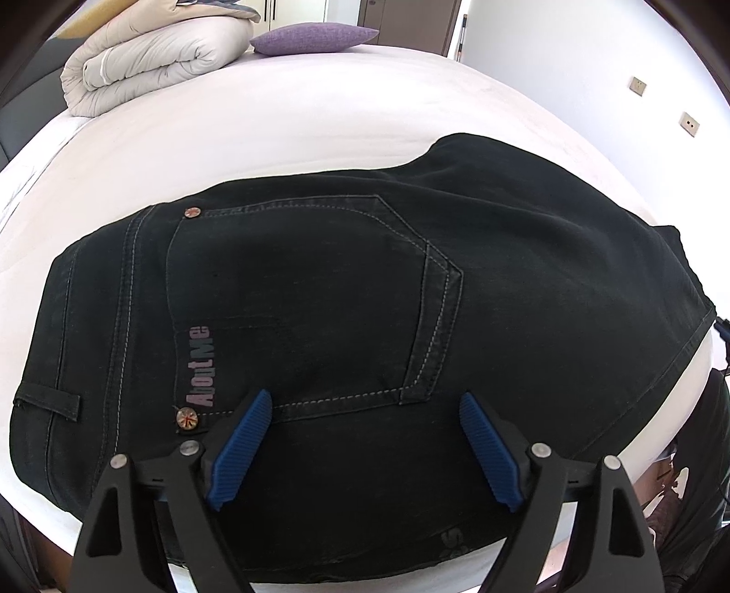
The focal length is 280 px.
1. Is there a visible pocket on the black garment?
Yes, the black garment has a stitched pocket.
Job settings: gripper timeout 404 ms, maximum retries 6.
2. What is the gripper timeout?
The gripper timeout is 404 ms.
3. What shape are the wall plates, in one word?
Square
4. I need to know if pixel (x=256, y=272) is closer than 3.6 in to the camera. Write 1 for yes and 0 for no.
0
5. Which one is closer to the lens, pixel (x=341, y=241) or pixel (x=364, y=399), in this image?
pixel (x=364, y=399)
6. Which of the bed at (x=318, y=113) or pixel (x=144, y=327) is the shorter distance from the camera?
pixel (x=144, y=327)
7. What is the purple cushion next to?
The folded beige duvet
8. Now find how far pixel (x=144, y=327) is from the bed at (x=318, y=113). [inches]
11.2
